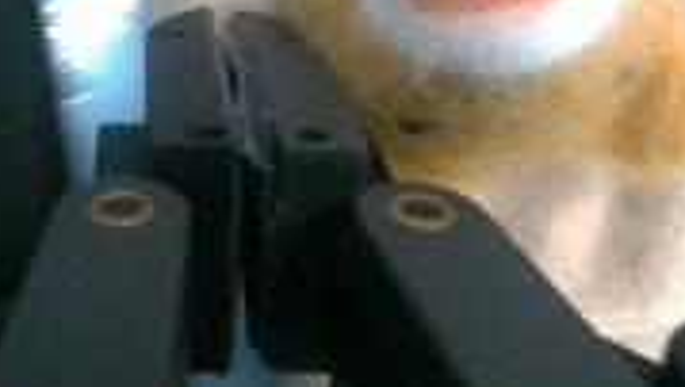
1. Which lies at the greater depth: the surface at (185, 147) or the surface at (353, 63)? Answer in a sentence.
The surface at (353, 63) sits farther back.
2. Which lies at the greater depth: the surface at (342, 132) or the surface at (602, 243)? Answer in a sentence.
The surface at (602, 243) sits farther back.
3. What's the distance between the surface at (353, 63) and the surface at (40, 109) in centimetres? Answer in a sentence.
That's roughly 4 cm.
4. What depth would a depth sensor at the camera report for the surface at (614, 204) in centimetres? Tell me briefly.
Maybe 11 cm.
5. I want to know how far the surface at (185, 147) is from the surface at (614, 204). Use centimetres. Tell me briefly.
About 6 cm.
6. I want to know how far the surface at (403, 143) is from the camera. Use centimetres. Tell me briefly.
About 11 cm.
